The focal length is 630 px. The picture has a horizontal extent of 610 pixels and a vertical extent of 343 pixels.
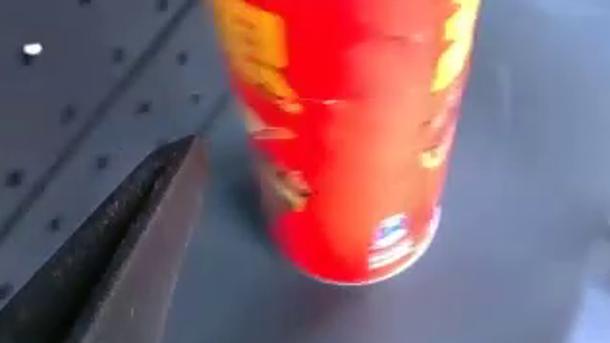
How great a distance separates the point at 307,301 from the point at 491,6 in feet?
0.57

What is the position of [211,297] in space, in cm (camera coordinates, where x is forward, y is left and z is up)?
(21.9, 3.1, -4.3)

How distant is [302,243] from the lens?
204mm

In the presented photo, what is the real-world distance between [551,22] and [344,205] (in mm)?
177

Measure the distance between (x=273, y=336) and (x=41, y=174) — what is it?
0.09 meters

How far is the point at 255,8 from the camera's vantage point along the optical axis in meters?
0.12

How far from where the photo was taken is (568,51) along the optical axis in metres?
0.28

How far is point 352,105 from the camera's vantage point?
5.42 inches

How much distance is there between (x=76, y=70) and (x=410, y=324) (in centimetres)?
13.1

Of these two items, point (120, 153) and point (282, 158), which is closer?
point (282, 158)

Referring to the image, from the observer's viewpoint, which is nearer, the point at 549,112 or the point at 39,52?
the point at 39,52

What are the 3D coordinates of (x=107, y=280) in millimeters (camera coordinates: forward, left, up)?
(95, 28, -16)

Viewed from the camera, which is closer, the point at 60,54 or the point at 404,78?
the point at 404,78

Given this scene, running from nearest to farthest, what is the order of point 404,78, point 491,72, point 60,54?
point 404,78 < point 60,54 < point 491,72

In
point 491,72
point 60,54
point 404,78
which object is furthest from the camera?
point 491,72

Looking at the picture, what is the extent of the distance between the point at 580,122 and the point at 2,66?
8.27 inches

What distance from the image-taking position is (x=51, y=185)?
0.675 feet

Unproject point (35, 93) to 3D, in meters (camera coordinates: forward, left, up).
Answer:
(0.187, 0.073, 0.021)

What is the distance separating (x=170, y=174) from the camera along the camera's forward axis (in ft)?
0.39

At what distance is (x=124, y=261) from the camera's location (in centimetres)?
9.9

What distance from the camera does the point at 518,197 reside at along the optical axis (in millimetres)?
237

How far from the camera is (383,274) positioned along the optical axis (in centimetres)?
21.6

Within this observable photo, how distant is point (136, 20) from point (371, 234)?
10.3 cm
